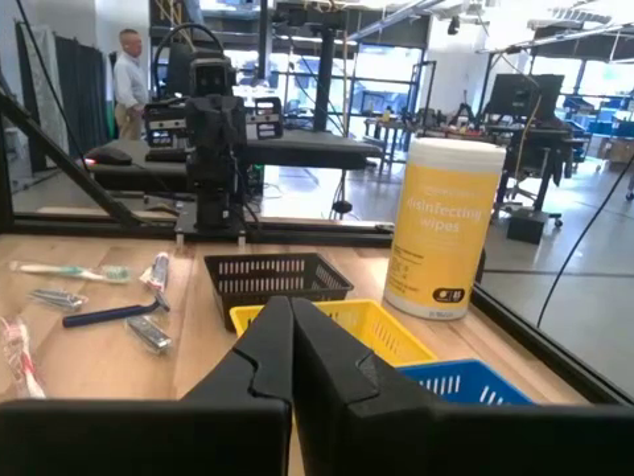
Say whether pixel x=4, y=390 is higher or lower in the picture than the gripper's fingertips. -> lower
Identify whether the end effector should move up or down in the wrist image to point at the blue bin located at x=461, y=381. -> down
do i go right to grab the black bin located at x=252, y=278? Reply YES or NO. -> NO
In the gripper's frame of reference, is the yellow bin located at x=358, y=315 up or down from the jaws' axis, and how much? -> 0.175 metres down
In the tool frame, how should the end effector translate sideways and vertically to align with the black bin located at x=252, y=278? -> 0.013 metres to the left; 0.180 metres down
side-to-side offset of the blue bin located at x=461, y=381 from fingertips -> 0.157 metres to the right
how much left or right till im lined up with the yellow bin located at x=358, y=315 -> 0.098 metres to the right
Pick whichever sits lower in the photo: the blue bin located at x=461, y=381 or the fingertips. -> the blue bin located at x=461, y=381
